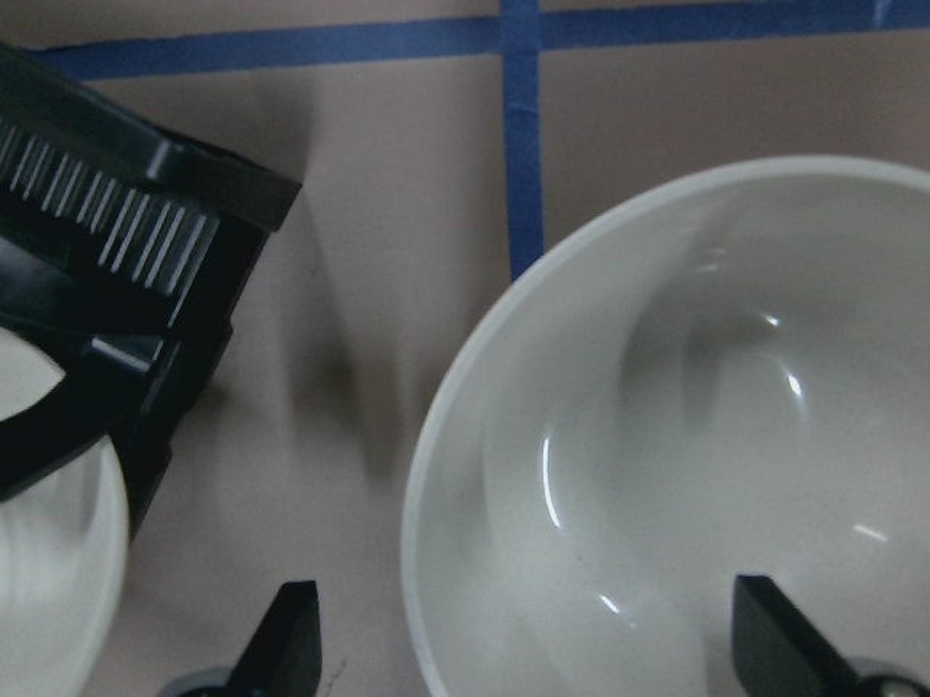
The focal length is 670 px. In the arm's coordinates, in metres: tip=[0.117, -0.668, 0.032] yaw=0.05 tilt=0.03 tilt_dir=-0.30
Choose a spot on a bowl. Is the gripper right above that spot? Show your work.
Bowl: pixel (686, 407)
Where the gripper would land: (512, 549)
Gap right in the image ≈ 0.053 m
Gap up in the image ≈ 0.035 m
Image right, in the arm's axes = (cos(yaw), sin(yaw)) = (cos(0.05), sin(0.05)) = (0.999, 0.050)
Image up, in the arm's axes = (-sin(yaw), cos(yaw)) = (-0.050, 0.999)
Move = gap right * image right + gap up * image up = 0.053 * (0.999, 0.050) + 0.035 * (-0.050, 0.999) = (0.051, 0.038) m
Goal = tip + move = (0.117, -0.668) + (0.051, 0.038) = (0.168, -0.630) m
Distance to move = sqrt(0.051^2 + 0.038^2) = 0.064 m
Lined up (within 0.02 m)? 0.064 >= 0.02, so no
